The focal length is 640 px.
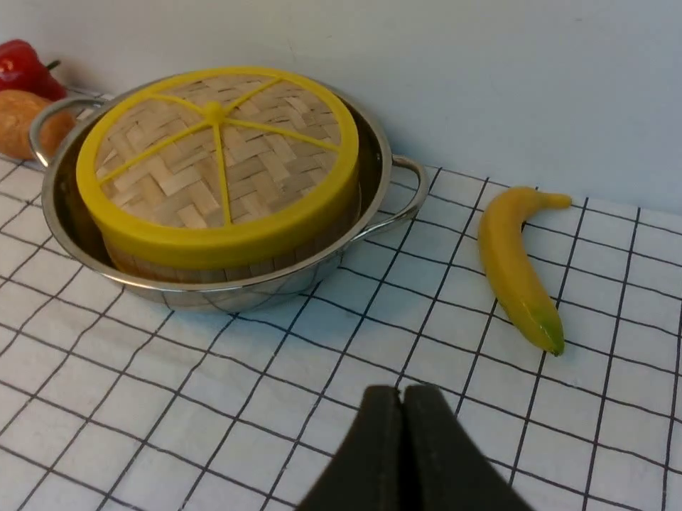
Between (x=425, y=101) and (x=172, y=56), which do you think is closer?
(x=425, y=101)

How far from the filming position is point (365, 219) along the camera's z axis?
19.36 inches

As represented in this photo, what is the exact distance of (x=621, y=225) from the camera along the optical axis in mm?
585

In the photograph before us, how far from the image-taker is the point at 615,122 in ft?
1.816

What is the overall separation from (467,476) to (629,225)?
0.565 m

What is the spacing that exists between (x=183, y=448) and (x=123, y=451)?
0.040 meters

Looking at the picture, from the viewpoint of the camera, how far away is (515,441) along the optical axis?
1.445 feet

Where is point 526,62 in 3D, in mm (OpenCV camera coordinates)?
(158, -164, 545)

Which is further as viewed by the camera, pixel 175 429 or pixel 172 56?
pixel 172 56

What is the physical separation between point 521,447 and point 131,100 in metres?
0.421

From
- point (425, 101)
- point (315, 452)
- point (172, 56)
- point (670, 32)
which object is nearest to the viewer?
point (315, 452)

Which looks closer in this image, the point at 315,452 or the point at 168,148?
the point at 315,452

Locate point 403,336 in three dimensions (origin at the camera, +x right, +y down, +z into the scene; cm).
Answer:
(4.9, 6.4, 50.5)

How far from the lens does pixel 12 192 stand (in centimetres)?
63.3

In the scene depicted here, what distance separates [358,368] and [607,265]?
242 mm

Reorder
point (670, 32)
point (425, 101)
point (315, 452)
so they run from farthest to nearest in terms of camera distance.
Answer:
point (425, 101)
point (670, 32)
point (315, 452)

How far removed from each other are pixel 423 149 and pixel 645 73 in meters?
0.215

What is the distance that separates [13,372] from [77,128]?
213 millimetres

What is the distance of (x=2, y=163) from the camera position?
662 millimetres

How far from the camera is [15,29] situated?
73.2cm

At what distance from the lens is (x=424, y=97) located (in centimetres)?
60.6

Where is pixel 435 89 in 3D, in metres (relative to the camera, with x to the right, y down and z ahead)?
(0.088, -0.154, 0.595)

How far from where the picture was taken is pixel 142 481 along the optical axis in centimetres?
43.1
